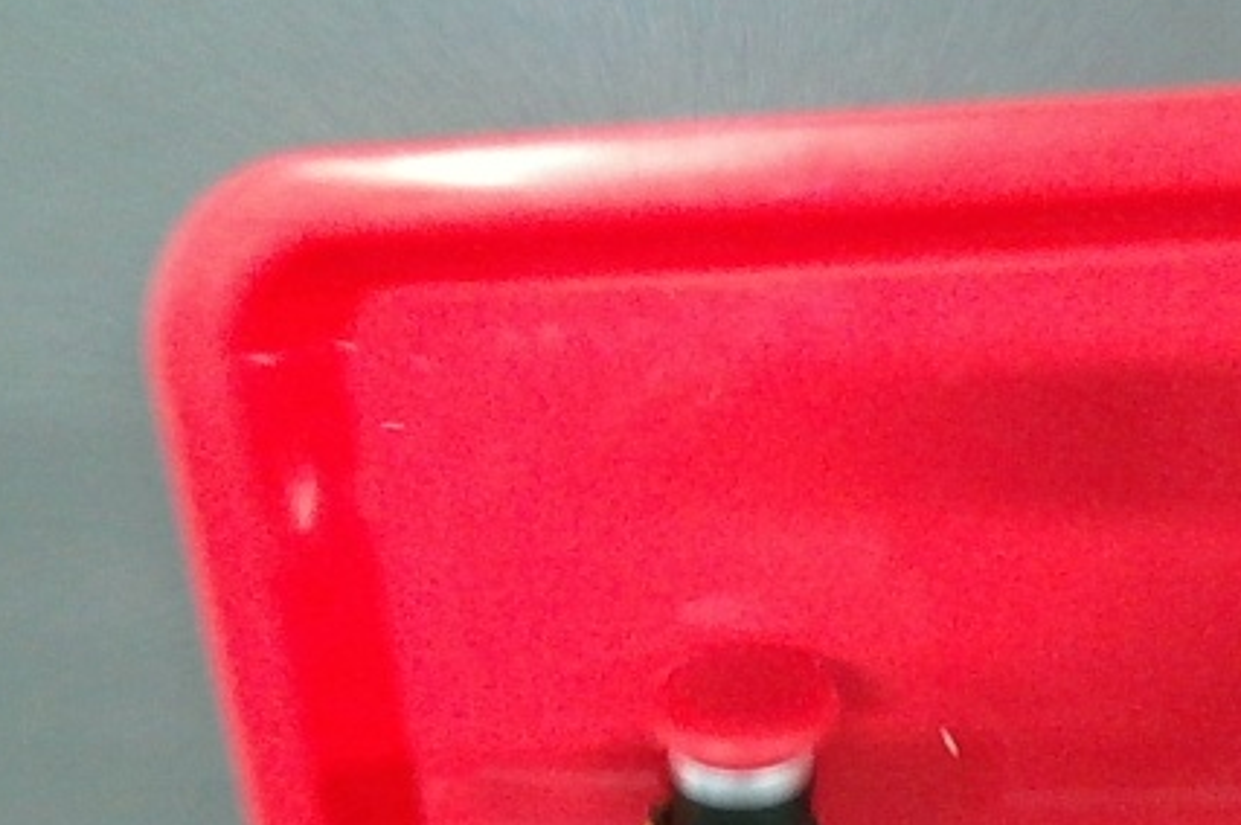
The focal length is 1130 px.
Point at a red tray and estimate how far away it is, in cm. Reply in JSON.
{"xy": [1166, 443], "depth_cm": 21.2}
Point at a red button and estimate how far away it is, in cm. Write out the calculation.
Pixel: (748, 704)
Endpoints: (661, 705), (838, 705)
Size in the image = 838 - 661 = 177 px
Actual size ≈ 3.7 cm
Depth = focal length × actual size / size in the image = 1130 × 3.7 / 177 = 23.6 cm
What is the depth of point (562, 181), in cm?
19.2
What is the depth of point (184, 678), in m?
0.256
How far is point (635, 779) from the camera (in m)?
0.250
